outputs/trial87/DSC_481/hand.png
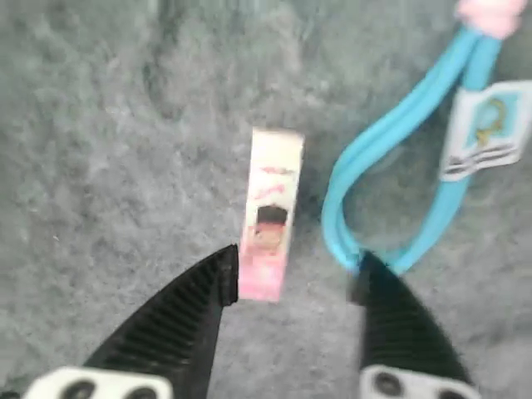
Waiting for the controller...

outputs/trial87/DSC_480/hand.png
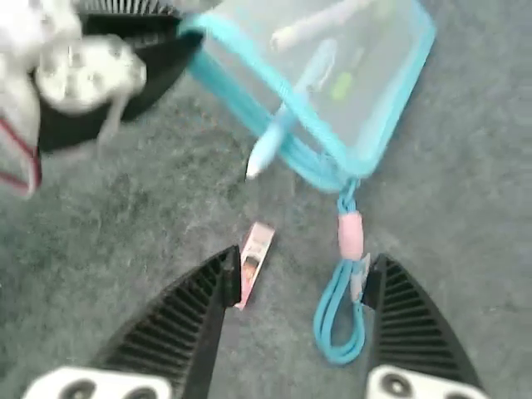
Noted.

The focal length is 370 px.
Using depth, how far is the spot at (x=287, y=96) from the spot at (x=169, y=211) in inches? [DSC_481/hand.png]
2.6 in
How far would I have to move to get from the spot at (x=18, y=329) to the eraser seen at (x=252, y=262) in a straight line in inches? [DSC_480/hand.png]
6.3 in
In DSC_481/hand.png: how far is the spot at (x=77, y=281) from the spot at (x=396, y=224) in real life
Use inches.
5.7 in
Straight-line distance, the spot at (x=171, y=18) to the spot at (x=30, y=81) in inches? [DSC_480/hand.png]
3.6 in
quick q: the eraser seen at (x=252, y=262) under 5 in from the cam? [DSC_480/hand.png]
No
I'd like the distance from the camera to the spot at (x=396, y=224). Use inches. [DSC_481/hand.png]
5.9 in
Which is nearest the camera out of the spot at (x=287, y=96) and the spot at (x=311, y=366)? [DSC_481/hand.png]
The spot at (x=287, y=96)
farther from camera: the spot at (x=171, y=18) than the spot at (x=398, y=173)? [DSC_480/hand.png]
No
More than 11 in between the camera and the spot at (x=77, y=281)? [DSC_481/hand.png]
No
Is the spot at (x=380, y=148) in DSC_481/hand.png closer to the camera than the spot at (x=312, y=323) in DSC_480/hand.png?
Yes
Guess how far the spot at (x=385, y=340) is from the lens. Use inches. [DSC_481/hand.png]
3.6 in
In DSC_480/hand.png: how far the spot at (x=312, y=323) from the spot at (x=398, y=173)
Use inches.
5.3 in
